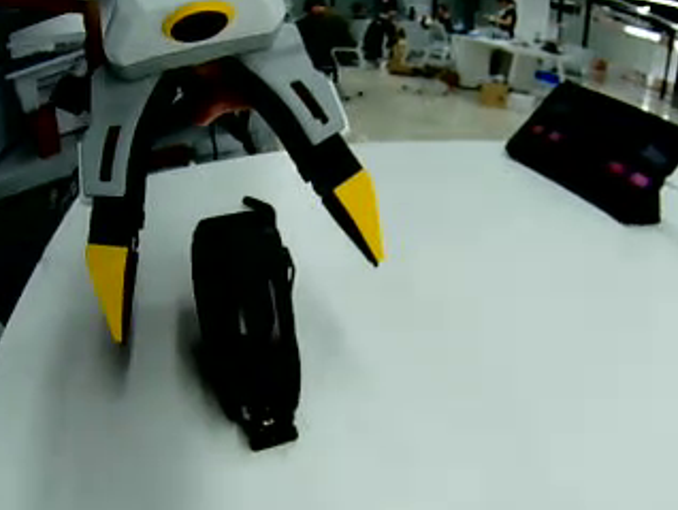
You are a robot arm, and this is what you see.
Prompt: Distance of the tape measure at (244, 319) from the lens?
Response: 20.0 cm

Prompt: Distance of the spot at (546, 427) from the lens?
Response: 19.9 cm

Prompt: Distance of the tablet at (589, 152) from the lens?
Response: 46.9 cm

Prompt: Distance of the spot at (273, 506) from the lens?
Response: 17.0 cm

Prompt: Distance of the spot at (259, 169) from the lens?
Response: 52.4 cm

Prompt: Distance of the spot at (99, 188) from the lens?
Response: 19.2 cm

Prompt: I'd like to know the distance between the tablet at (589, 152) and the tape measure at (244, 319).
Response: 45.9 cm

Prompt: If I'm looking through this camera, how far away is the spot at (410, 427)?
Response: 20.4 cm

